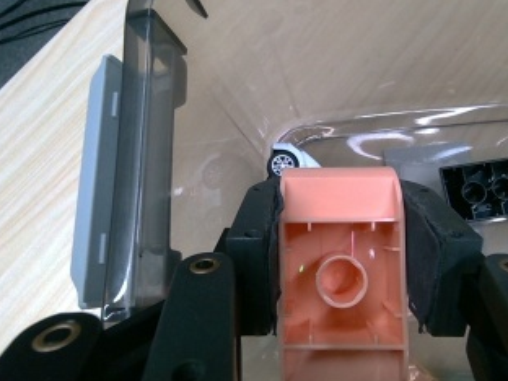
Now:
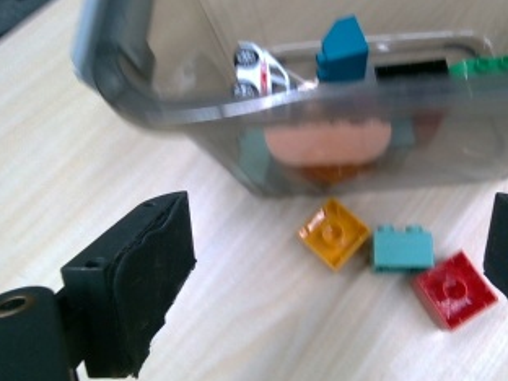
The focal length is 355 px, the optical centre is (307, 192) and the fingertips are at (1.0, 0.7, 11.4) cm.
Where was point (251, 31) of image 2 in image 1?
[277, 98]
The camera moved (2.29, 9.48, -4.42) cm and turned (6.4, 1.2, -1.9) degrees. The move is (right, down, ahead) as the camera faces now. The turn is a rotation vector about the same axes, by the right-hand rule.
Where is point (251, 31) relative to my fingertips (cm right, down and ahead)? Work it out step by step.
In image 1: (277, 98)
Lens distortion: small
With the camera's turn undone = (277, 98) rotated by (-6.4, -1.2, 1.9) degrees = (273, 138)
Parallax in y = 138 − 31 = 107 px
Pixels from centre = 138 − 192 = -54 px
Depth = (focal length × move down − pixels from centre × move ahead) / parallax = (355 × 9.48 − (-54) × (-4.42)) / 107 = (3365.4 − 238.68) / 107 = 3126.72 / 107 = 29.2 cm
Right of the camera = (x − centre x) × depth / focal length = (251 − 307) × 29.2 / 355 = -4.6 cm
Down from the camera = (y − centre y) × depth / focal length = (31 − 192) × 29.2 / 355 = -13.2 cm
From the fingertips = (right, down, depth) − fingertips = (-4.6, -13.2, 29.2) − (1.0, 0.7, 11.4) = (-5.6, -13.9, 17.8) cm
Is that point where the fingertips would close? no
